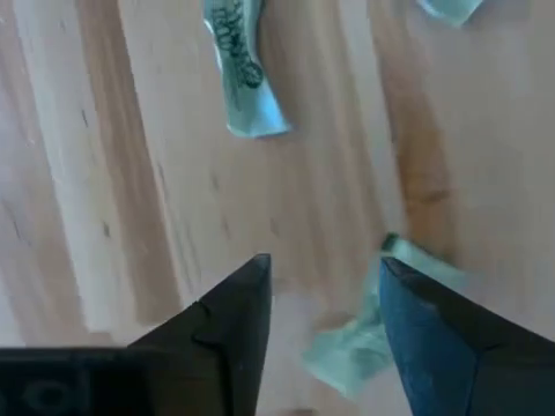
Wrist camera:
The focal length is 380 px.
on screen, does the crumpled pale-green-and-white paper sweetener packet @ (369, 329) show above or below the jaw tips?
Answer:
below
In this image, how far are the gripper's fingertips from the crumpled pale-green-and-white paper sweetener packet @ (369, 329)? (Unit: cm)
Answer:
3.6 centimeters
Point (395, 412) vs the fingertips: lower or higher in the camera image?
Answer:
lower
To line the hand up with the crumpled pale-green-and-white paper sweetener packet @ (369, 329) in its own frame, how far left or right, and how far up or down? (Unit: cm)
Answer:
right 1.6 centimeters, then down 2.9 centimeters
